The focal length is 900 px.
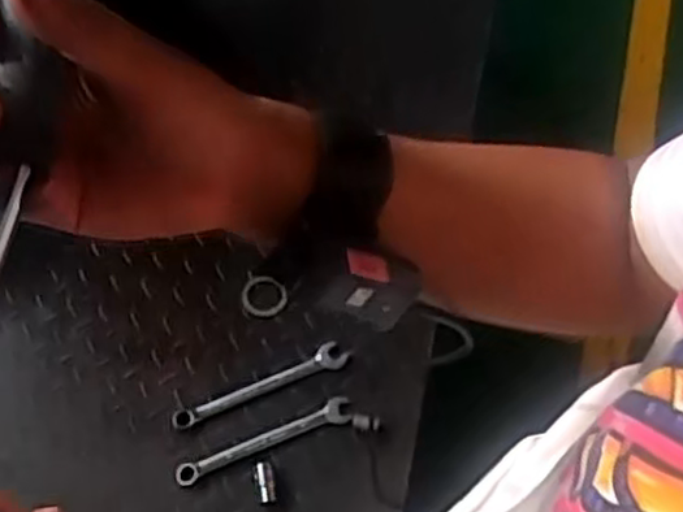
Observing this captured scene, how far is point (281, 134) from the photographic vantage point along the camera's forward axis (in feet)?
1.270

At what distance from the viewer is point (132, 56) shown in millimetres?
319

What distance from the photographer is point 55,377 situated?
0.915 meters

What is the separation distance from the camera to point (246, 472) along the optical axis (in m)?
0.893

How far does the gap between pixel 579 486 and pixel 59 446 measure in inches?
26.34

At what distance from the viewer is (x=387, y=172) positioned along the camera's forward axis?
41.4 cm

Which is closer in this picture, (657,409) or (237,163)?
(657,409)

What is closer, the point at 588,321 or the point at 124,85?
the point at 124,85

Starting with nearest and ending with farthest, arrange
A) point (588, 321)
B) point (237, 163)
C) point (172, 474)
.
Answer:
point (237, 163), point (588, 321), point (172, 474)

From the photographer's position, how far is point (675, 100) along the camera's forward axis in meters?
2.265

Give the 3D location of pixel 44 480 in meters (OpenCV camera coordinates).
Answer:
(-0.298, 0.226, 0.890)

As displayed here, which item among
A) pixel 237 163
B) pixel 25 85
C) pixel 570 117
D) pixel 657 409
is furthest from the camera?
pixel 570 117

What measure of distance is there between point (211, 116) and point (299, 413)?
0.619 metres

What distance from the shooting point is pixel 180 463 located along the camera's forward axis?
0.892m

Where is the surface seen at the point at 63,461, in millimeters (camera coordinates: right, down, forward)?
(-283, 210, 902)

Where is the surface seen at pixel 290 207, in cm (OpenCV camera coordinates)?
(-2.2, -2.1, 39.5)

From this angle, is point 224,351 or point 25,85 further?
point 224,351

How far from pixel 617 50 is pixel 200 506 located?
57.26 inches

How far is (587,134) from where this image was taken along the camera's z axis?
2.012 meters

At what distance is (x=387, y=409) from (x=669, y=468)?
596 mm

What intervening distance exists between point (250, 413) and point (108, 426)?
14.7cm

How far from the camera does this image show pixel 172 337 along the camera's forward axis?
967mm

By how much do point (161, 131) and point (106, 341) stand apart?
0.649 m
